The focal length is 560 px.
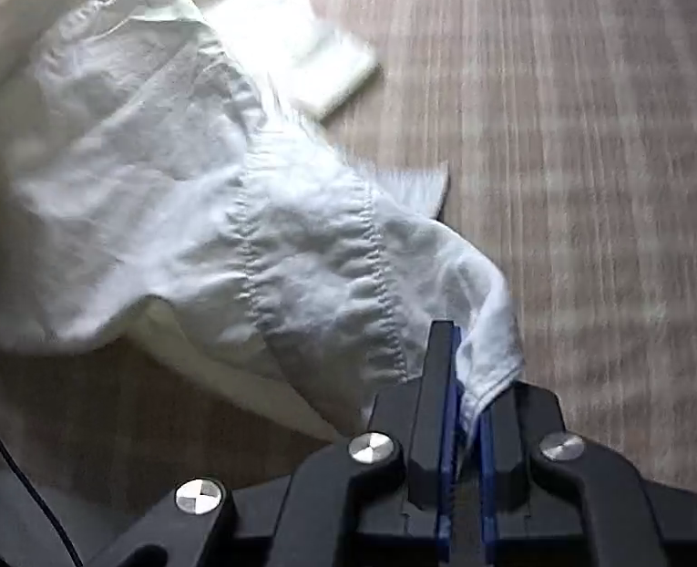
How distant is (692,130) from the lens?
24.4 cm

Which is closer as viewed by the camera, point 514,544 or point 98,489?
point 514,544

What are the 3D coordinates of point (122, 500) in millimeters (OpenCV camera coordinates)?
(-119, 113, 257)

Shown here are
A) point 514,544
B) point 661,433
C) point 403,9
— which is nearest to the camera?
point 514,544

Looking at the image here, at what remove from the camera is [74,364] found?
0.931ft

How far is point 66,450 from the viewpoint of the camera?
271 millimetres

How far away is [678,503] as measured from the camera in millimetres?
67

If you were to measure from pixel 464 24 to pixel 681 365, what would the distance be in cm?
22.3

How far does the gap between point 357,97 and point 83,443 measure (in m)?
0.241

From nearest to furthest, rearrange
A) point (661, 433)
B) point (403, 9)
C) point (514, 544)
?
point (514, 544)
point (661, 433)
point (403, 9)

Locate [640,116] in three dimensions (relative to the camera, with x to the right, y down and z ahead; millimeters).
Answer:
(151, -85, 253)

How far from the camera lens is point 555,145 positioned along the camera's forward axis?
0.851 feet

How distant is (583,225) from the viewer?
9.60 inches

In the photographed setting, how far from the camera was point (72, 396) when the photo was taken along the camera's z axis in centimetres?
27.9

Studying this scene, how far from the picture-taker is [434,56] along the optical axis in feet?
0.960

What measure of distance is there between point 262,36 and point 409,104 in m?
0.112

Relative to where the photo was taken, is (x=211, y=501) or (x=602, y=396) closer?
(x=211, y=501)

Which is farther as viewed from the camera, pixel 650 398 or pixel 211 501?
pixel 650 398

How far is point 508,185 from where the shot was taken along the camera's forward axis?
0.258 m

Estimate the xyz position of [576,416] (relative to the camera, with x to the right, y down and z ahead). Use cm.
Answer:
(9.4, 5.9, 22.0)

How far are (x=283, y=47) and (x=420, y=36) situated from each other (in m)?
0.084

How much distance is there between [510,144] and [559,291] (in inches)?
3.15

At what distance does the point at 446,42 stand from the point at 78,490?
1.060ft
